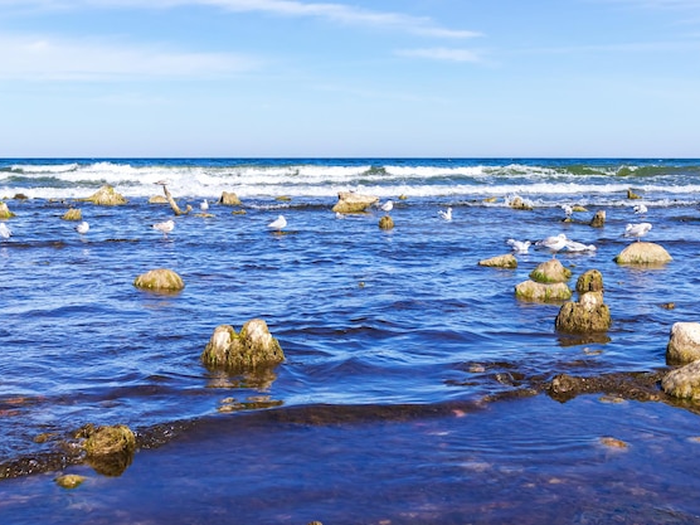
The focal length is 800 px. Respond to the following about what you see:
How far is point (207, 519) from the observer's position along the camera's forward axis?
16.9 ft

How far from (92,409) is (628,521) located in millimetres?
4648

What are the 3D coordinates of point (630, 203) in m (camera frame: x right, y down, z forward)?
(12.31, -2.60, 35.21)

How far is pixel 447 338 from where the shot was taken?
10.2 meters

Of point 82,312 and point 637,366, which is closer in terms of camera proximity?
point 637,366

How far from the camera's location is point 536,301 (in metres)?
12.5

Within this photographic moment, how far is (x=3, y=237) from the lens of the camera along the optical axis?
20.7 metres

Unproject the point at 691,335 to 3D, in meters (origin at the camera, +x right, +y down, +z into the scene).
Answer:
(3.82, 0.82, 8.97)

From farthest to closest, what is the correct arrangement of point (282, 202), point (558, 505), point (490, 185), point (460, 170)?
point (460, 170) → point (490, 185) → point (282, 202) → point (558, 505)

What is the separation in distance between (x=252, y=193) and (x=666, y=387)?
1424 inches

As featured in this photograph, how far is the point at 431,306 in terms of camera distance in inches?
482

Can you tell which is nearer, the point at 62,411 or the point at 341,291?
the point at 62,411

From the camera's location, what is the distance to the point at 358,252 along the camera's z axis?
18909 mm

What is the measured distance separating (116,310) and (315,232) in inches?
471

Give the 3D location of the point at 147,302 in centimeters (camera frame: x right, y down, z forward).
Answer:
(-313, 62, 1233)

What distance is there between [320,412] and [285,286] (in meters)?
6.94

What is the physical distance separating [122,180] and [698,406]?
163 feet

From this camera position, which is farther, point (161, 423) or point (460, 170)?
point (460, 170)

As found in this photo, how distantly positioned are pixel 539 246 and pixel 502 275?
4.17 m

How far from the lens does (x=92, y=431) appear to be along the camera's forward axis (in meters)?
6.41

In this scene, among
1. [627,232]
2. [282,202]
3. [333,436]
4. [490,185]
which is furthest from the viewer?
[490,185]

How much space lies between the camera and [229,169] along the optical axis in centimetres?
6479

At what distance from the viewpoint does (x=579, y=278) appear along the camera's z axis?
13.7 meters
